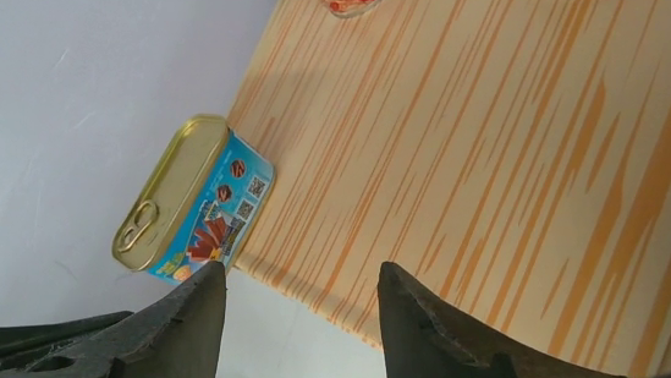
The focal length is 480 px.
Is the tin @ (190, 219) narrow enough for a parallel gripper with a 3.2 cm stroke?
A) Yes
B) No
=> B)
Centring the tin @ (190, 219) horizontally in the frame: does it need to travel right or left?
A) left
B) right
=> B)
